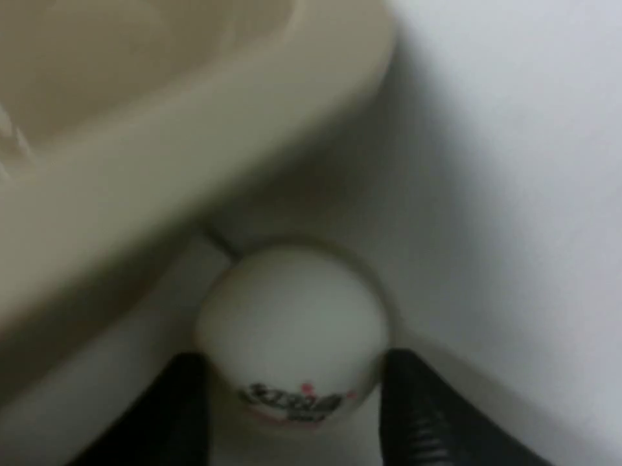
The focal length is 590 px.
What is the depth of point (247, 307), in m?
0.108
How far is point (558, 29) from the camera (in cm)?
9.2
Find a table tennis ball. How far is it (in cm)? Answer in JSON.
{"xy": [291, 332], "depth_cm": 10.5}
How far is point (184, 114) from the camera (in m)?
0.061
